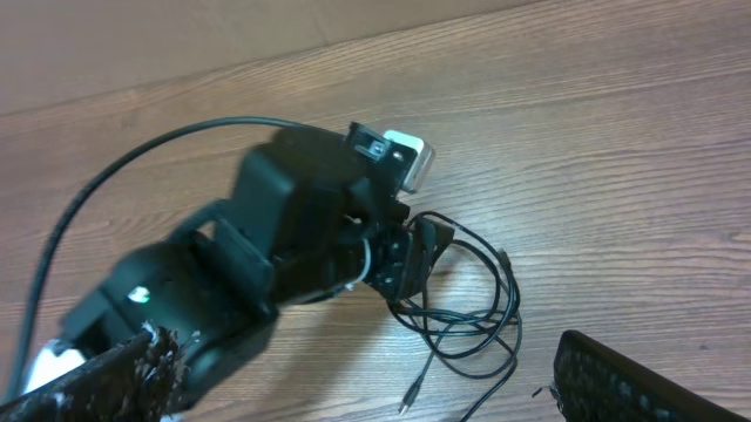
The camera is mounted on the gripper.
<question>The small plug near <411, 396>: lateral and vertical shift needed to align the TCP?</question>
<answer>Right 0.047 m, down 0.335 m.</answer>
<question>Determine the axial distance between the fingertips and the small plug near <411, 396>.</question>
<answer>Approximately 0.259 m.</answer>
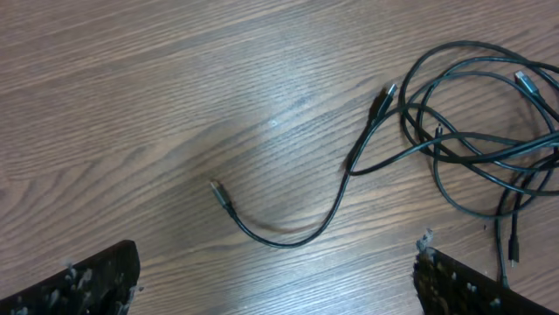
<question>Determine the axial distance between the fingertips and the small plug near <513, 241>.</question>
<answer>Approximately 0.183 m.</answer>
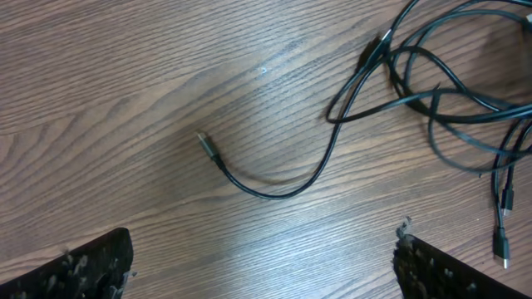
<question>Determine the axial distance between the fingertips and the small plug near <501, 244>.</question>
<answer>Approximately 0.173 m.</answer>
